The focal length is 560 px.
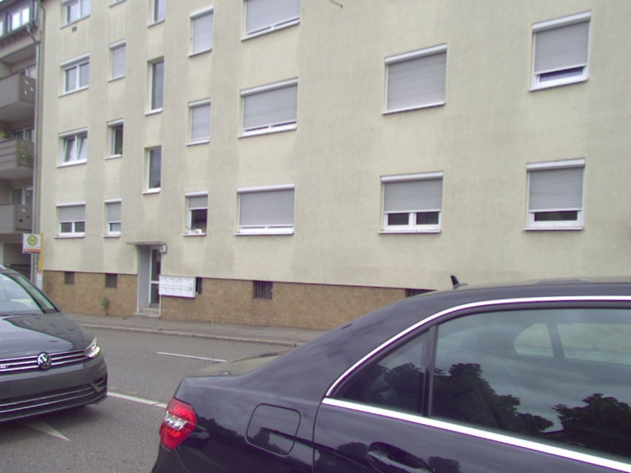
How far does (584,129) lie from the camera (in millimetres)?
11758

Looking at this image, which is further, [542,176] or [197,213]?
[197,213]

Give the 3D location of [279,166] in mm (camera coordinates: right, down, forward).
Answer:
(-1056, -1949, 16129)

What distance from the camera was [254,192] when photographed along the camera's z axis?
1663cm

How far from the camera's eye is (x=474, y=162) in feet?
42.5

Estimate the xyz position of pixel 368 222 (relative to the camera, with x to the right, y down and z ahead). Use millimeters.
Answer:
(1329, -351, 14386)

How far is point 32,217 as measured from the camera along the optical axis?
23.8 m

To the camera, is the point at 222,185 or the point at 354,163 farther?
the point at 222,185

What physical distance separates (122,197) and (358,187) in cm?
1003

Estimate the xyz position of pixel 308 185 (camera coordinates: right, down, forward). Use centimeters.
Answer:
(-21, -135, 1552)

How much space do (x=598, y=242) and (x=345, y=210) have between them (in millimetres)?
5877

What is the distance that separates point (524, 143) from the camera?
40.6ft

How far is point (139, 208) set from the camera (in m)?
19.7

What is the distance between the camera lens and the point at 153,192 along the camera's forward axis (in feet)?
64.2

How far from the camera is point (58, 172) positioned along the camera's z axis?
902 inches

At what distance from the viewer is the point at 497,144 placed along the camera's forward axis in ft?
41.7

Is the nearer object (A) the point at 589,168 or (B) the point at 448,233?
(A) the point at 589,168

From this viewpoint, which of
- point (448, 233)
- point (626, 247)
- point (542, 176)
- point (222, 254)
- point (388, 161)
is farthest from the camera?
point (222, 254)

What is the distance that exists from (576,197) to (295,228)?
22.9 ft

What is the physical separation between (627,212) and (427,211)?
4.10 meters

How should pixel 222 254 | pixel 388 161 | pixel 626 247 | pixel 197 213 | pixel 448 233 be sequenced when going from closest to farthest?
pixel 626 247
pixel 448 233
pixel 388 161
pixel 222 254
pixel 197 213

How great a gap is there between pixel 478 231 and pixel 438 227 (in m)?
1.02

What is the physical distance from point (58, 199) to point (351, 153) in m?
14.2
